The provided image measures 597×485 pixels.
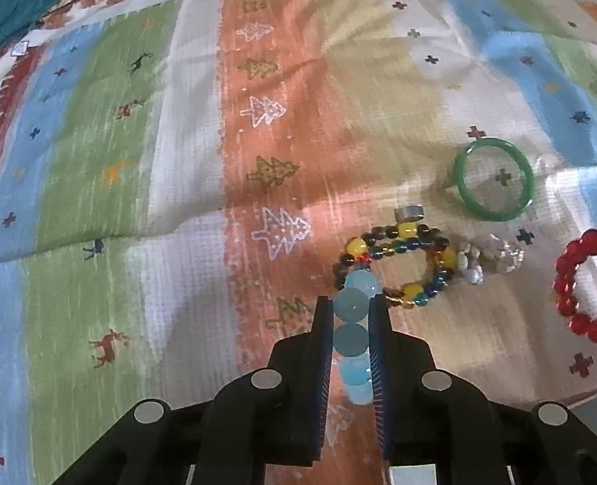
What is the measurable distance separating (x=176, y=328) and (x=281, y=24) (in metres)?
0.36

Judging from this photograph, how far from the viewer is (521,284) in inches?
9.78

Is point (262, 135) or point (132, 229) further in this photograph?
point (262, 135)

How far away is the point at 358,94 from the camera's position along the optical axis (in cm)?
34.1

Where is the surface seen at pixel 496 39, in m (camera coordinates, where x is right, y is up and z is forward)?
(0.249, 0.262, 0.387)

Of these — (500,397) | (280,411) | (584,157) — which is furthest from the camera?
(584,157)

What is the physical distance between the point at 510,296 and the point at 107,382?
0.30 meters

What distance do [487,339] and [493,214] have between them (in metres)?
0.10

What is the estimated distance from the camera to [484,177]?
28.6cm

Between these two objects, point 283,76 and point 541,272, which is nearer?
point 541,272

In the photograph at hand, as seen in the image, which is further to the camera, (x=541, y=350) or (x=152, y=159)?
(x=152, y=159)

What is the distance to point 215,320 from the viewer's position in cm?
24.8

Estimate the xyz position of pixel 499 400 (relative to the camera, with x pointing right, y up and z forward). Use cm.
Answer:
(13.2, -11.0, 21.4)

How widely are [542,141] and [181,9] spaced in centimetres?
47.8

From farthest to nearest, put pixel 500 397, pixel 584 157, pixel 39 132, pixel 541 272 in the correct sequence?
1. pixel 39 132
2. pixel 584 157
3. pixel 541 272
4. pixel 500 397

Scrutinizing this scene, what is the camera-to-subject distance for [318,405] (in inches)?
2.92

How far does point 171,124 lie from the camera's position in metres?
0.33

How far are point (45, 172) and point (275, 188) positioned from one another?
243mm

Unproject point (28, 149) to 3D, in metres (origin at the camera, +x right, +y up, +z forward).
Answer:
(-0.309, 0.095, 0.337)

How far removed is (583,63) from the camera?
1.229 ft

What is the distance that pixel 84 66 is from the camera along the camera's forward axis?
395 millimetres

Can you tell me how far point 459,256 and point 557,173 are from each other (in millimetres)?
137

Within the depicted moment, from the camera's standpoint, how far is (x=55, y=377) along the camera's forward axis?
0.23 metres
